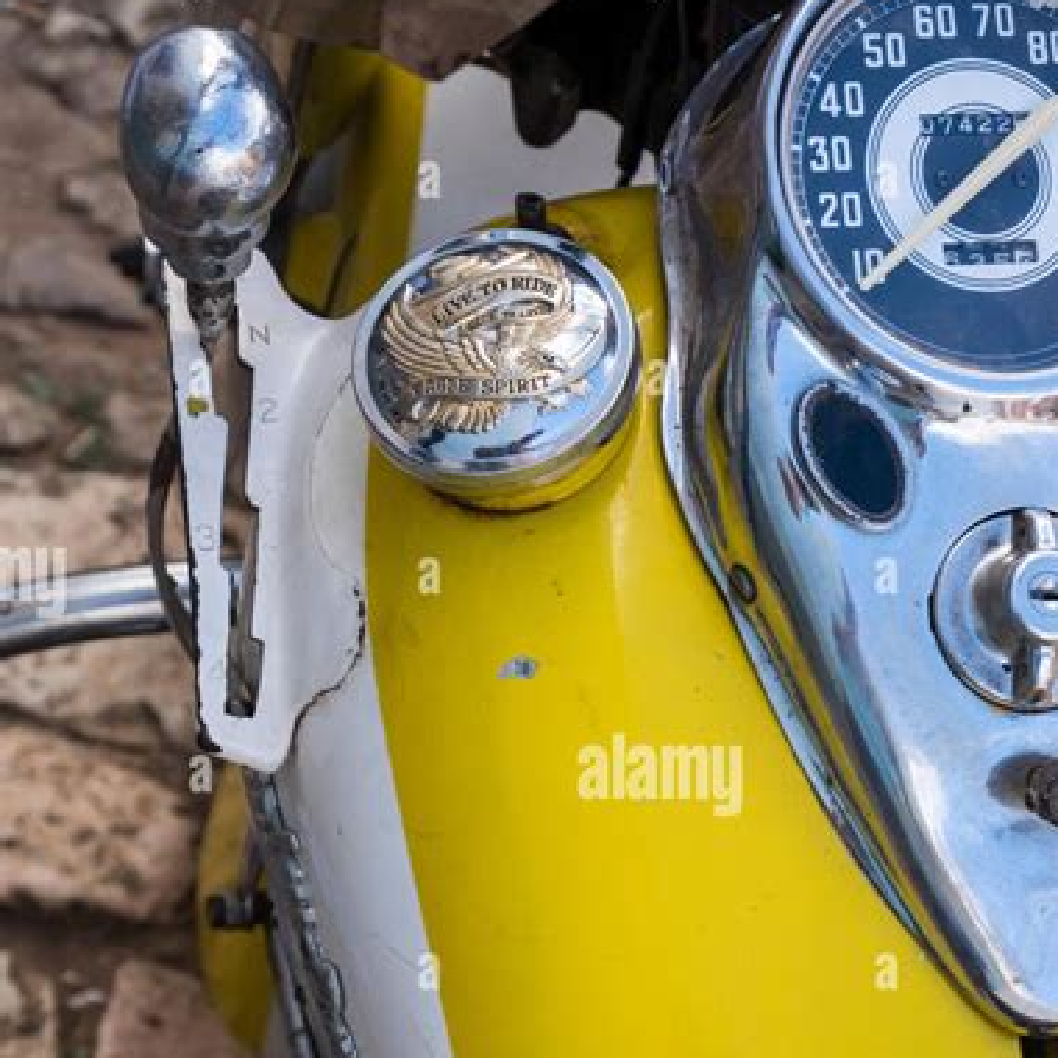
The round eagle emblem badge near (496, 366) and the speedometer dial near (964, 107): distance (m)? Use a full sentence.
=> A string stretched from the round eagle emblem badge near (496, 366) to the speedometer dial near (964, 107) would measure 0.141 m.
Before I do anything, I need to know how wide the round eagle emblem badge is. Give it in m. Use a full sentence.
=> The physical width of the round eagle emblem badge comes out to 0.073 m.
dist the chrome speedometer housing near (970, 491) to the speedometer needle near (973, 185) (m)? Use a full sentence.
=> The real-world distance between the chrome speedometer housing near (970, 491) and the speedometer needle near (973, 185) is approximately 0.083 m.
